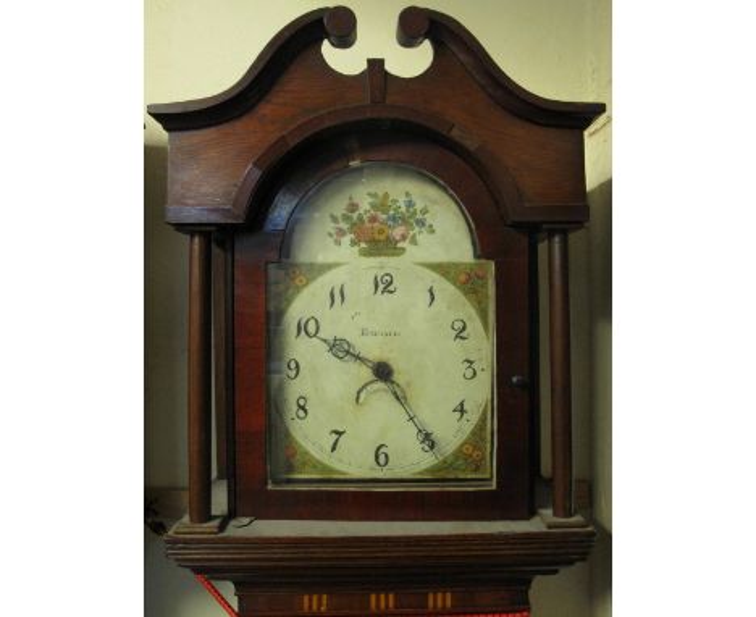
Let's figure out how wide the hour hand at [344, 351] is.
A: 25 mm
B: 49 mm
A: 25 mm
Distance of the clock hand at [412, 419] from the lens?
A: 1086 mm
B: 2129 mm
A: 1086 mm
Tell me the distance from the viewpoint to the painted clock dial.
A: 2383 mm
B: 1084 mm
B: 1084 mm
